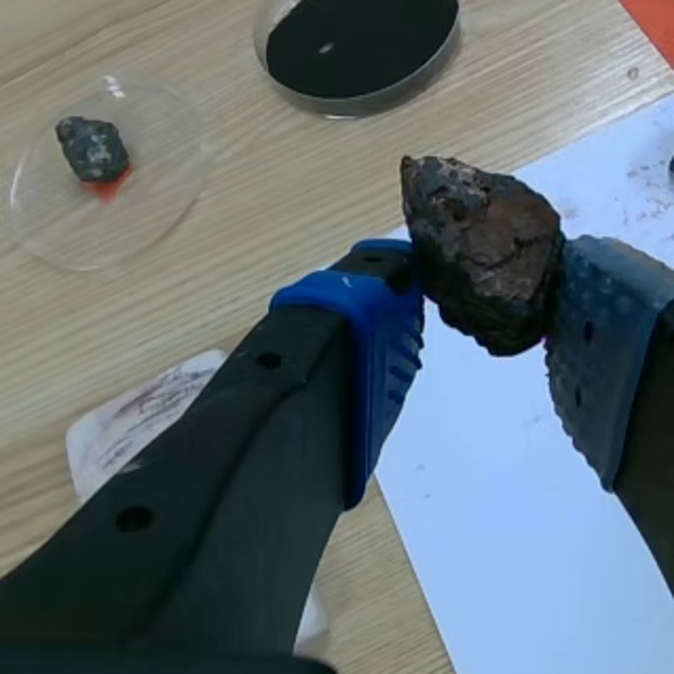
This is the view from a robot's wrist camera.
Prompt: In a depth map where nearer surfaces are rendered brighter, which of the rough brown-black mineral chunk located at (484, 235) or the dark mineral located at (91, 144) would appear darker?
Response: the dark mineral

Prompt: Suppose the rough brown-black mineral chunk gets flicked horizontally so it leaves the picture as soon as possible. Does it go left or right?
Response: right

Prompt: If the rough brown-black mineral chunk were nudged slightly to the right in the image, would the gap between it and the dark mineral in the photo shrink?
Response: no

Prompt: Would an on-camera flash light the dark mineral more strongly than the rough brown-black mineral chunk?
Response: no

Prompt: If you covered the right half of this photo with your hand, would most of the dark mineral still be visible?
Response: yes

